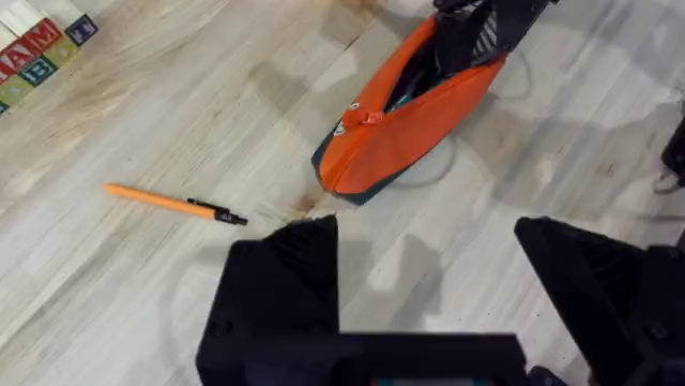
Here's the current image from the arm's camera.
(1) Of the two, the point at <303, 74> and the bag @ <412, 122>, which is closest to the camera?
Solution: the bag @ <412, 122>
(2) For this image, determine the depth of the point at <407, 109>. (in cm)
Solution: 34.1 centimeters
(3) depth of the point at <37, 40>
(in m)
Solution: 0.372 meters
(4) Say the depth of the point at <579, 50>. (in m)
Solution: 0.496 meters
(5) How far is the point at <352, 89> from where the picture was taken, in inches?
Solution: 17.6 inches
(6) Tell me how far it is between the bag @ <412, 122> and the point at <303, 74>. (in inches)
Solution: 6.2 inches
